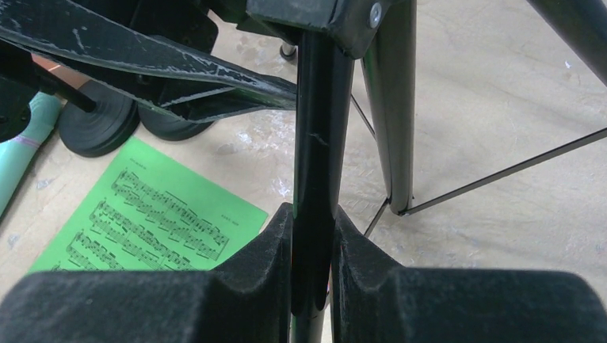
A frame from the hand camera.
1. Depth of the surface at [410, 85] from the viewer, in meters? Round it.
0.13 m
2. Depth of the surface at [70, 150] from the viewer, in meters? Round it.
0.43 m
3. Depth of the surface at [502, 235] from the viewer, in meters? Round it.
0.26 m
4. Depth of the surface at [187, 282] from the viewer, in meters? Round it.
0.03 m
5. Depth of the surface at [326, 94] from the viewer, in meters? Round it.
0.08 m
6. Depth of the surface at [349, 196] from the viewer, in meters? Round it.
0.31 m
